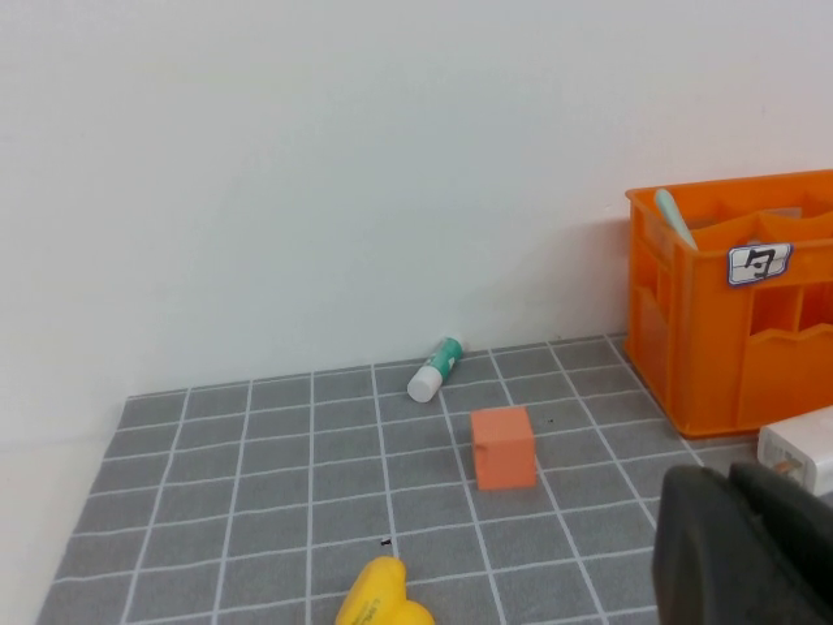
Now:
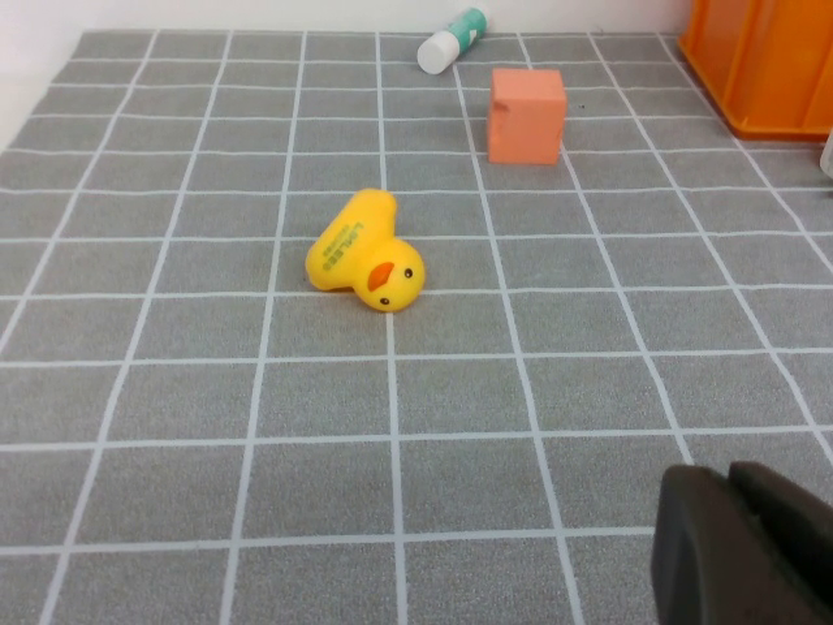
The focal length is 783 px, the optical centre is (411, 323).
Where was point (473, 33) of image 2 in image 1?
[451, 360]
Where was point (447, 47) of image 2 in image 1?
[431, 381]
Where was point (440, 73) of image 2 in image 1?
[428, 401]
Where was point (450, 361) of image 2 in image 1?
out of view
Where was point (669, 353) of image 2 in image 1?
out of view
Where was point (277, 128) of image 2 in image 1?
[298, 478]
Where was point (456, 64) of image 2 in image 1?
[441, 389]
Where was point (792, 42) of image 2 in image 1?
[708, 365]
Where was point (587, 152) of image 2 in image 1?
[560, 469]
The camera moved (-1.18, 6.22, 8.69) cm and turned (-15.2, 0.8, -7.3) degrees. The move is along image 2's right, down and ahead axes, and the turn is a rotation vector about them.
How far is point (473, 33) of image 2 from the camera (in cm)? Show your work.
Same point in image 1: (451, 360)
Lens distortion: small
With the camera's turn undone = (451, 360) rotated by (15.2, -0.8, 7.3) degrees = (449, 154)
Shift in y = 154 - 33 = 121 px
Pixels from centre = 154 - 323 = -169 px
Depth = (focal length * move down - pixels from centre * move ahead) / shift = (783 * 6.22 - (-169) * 8.69) / 121 = (4870.26 - (-1468.61)) / 121 = 6338.87 / 121 = 52.4 cm
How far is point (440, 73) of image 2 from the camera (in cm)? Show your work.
Same point in image 1: (428, 401)
Lens distortion: small
With the camera's turn undone = (428, 401) rotated by (15.2, -0.8, 7.3) degrees = (420, 193)
Shift in y = 193 - 73 = 120 px
Pixels from centre = 193 - 323 = -130 px
Depth = (focal length * move down - pixels from centre * move ahead) / shift = (783 * 6.22 - (-130) * 8.69) / 120 = (4870.26 - (-1129.7)) / 120 = 5999.96 / 120 = 50.0 cm
